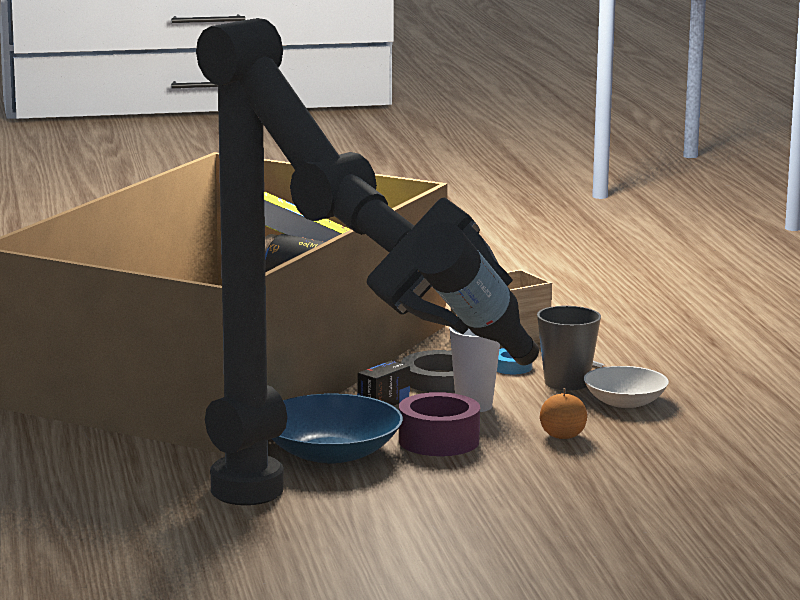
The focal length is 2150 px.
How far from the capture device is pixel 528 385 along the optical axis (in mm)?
2975

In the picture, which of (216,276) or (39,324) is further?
(216,276)

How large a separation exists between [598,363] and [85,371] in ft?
2.406

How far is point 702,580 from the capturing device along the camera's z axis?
7.792 feet

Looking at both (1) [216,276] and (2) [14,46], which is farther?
(2) [14,46]

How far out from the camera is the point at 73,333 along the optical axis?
2779mm

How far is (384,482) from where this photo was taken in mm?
2637

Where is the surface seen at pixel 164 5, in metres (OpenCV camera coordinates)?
(-0.484, -0.605, 4.421)

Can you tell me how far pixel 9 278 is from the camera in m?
2.803

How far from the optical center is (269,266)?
3.005 metres

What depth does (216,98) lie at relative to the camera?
4.539m

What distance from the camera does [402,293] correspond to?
7.596 ft

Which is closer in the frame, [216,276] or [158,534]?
[158,534]

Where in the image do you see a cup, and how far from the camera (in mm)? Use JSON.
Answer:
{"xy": [474, 366], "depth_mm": 2846}

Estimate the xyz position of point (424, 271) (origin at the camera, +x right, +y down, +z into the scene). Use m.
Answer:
(0.025, -0.029, 2.177)

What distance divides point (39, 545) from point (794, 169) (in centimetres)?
174.3

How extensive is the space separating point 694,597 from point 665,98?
101.30 inches

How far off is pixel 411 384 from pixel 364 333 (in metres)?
0.098
